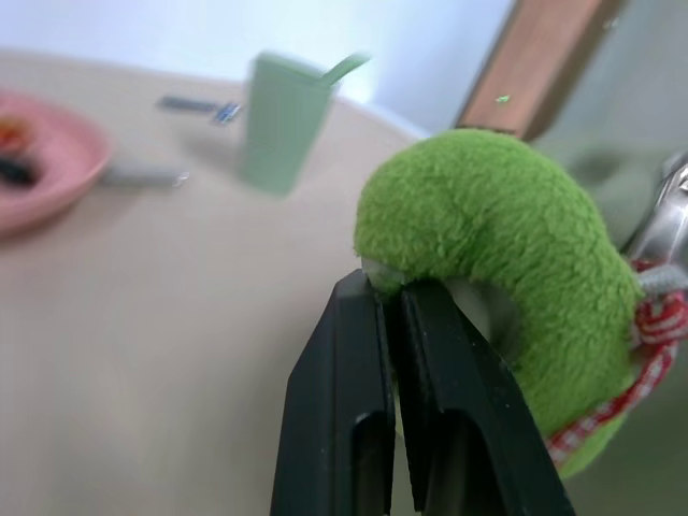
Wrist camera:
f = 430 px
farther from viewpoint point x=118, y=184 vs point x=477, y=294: point x=118, y=184
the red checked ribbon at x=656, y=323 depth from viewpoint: 7.8 cm
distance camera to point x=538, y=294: 8.0 cm
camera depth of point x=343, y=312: 7.1 cm
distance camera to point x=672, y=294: 7.9 cm
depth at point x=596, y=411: 8.5 cm
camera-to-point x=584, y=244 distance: 7.7 cm
